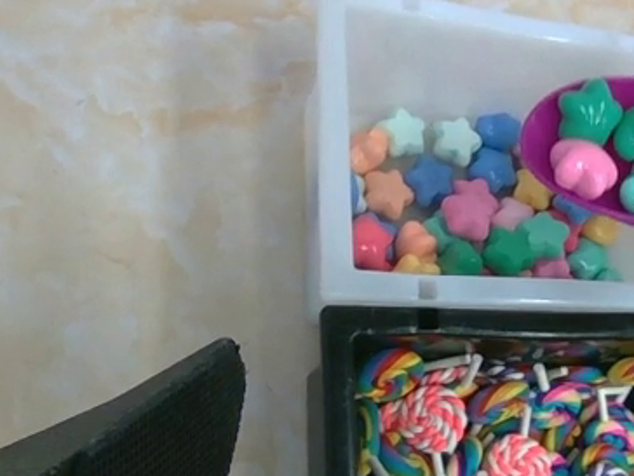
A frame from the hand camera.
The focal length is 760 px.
Q: distance from camera to the spot at pixel x=361, y=103?
1) 180.0 centimeters 2) 58.2 centimeters 3) 33.1 centimeters 4) 102.4 centimeters
A: 3)
Q: Please determine whether the spot at pixel x=58, y=466 is closer to the camera than the spot at pixel x=451, y=264.
1) Yes 2) No
A: 1)
Q: The spot at pixel x=633, y=353 — depth?
1) 28.2 centimeters 2) 14.2 centimeters
A: 1)
Q: How far is the spot at pixel x=361, y=103 to the spot at pixel x=462, y=389?
1) 13.3 centimeters 2) 8.0 centimeters 3) 37.3 centimeters 4) 22.3 centimeters
A: 1)
